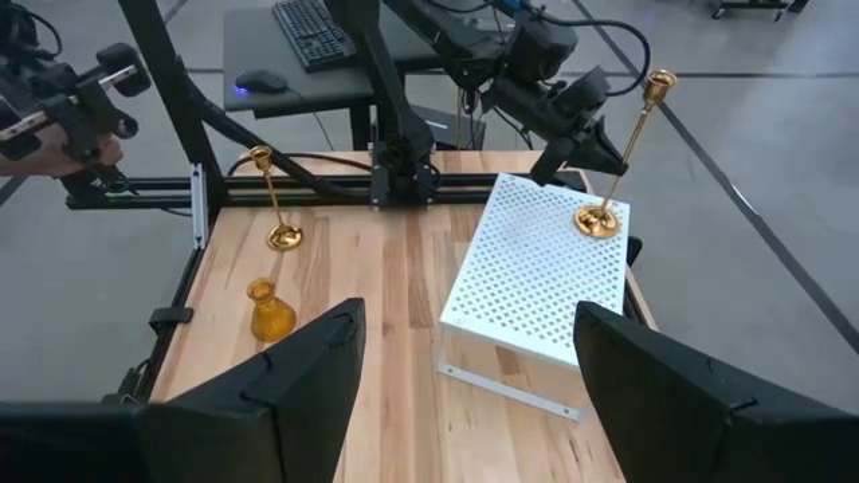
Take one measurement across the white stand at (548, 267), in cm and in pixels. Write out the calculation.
Actual span: about 34.5 cm
Opposite edges: (501, 395), (576, 192)
Span in pixels = sqrt((576 - 501)^2 + (395 - 192)^2) = 216 px
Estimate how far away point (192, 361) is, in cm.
63.2
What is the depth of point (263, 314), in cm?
64.7
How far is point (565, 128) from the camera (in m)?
0.56
